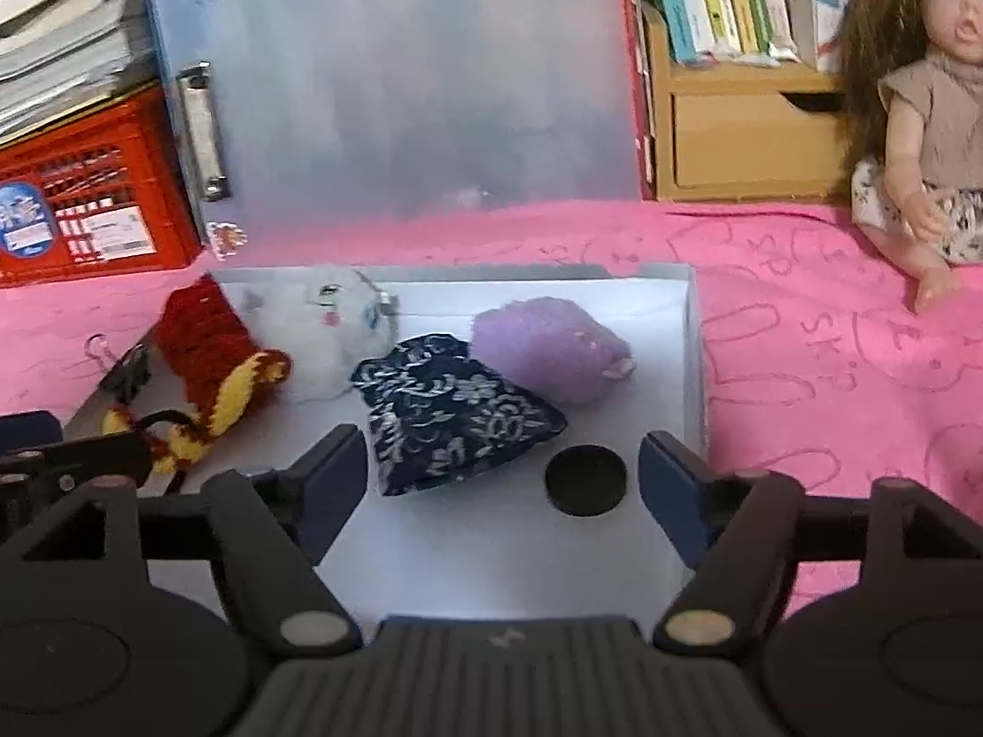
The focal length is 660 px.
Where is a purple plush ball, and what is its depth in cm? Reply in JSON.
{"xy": [549, 345], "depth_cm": 27.7}
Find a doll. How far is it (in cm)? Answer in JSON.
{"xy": [967, 58], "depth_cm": 31.3}
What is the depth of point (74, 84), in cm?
40.0
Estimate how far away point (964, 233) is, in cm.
33.9
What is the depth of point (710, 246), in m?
0.405
